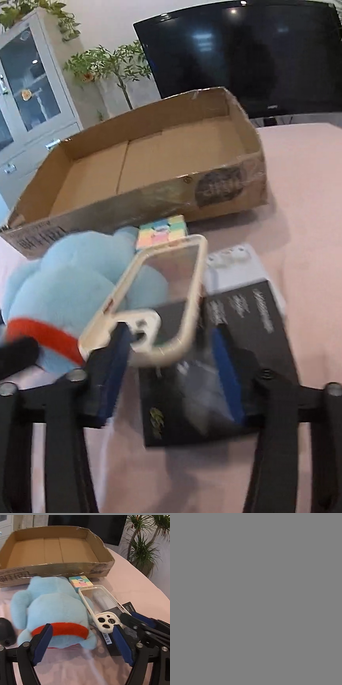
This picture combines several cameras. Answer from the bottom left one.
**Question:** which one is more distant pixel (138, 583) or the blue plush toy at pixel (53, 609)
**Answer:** Pixel (138, 583)

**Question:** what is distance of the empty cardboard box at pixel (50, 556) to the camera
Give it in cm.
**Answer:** 37.3cm

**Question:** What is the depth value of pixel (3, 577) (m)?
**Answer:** 0.222m

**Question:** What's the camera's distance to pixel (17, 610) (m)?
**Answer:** 0.150m

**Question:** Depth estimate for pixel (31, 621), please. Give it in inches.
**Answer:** 5.6in

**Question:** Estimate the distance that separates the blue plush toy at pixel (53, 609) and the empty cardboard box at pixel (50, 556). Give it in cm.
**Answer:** 31.7cm

